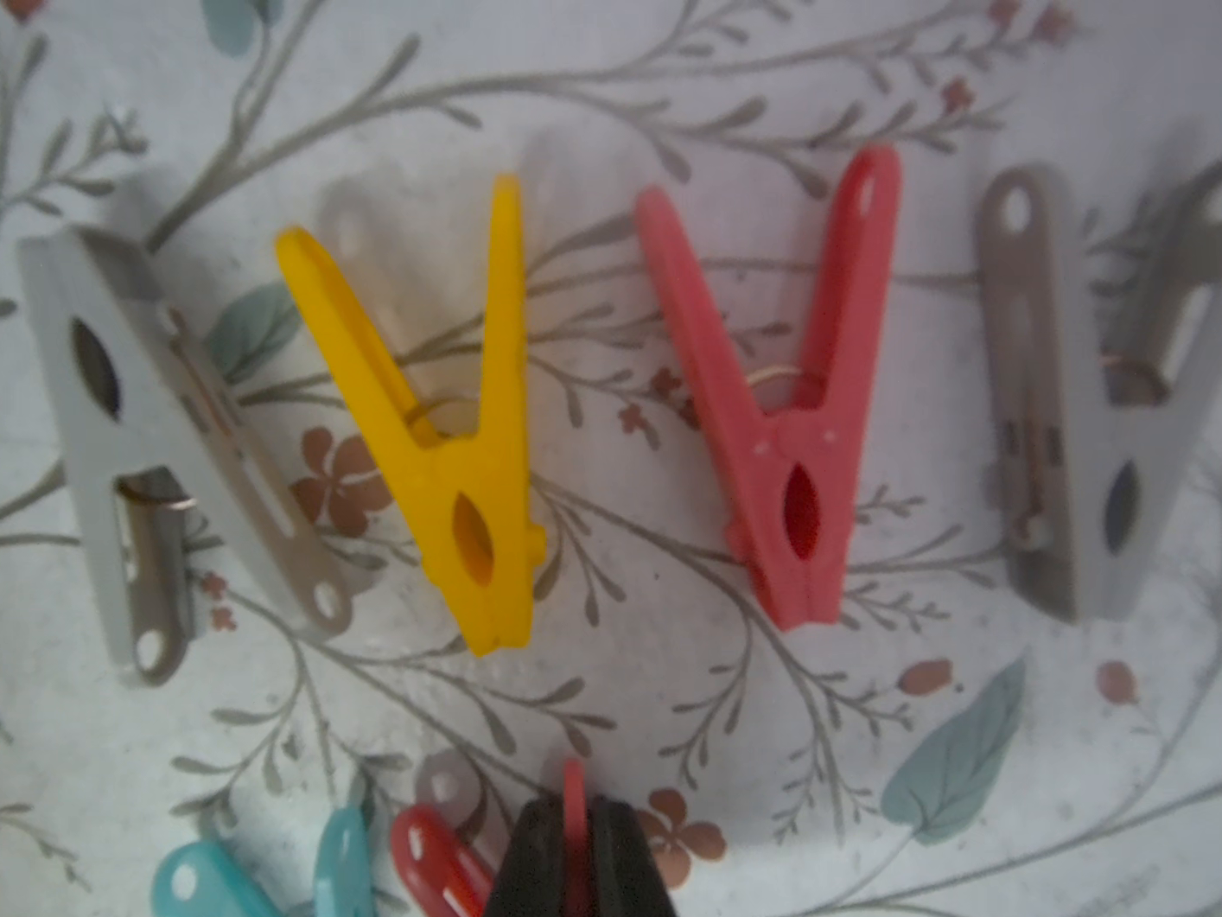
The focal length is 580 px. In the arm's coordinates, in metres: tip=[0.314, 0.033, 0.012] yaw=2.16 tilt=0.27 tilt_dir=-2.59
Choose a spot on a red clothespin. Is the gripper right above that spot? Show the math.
Red clothespin: at (442, 866)
Spot straight below the gripper: (579, 839)
Offset right in the image ≈ -0.023 m
Offset up in the image ≈ -0.005 m
Image right, in the arm's axes = (cos(yaw), sin(yaw)) = (cos(2.16), sin(2.16)) = (-0.556, 0.831)
Image up, in the arm's axes = (-sin(yaw), cos(yaw)) = (-0.831, -0.556)
Move = offset right × image right + offset up × image up = -0.023 × (-0.556, 0.831) + (-0.005) × (-0.831, -0.556) = (0.017, -0.016) m
New position = tip + move = (0.314, 0.033) + (0.017, -0.016) = (0.331, 0.017) m
Length of the move = √(0.017² + (-0.016)²) = 0.023 m
Lined up (within 0.02 m)? 0.023 ≥ 0.02, so no
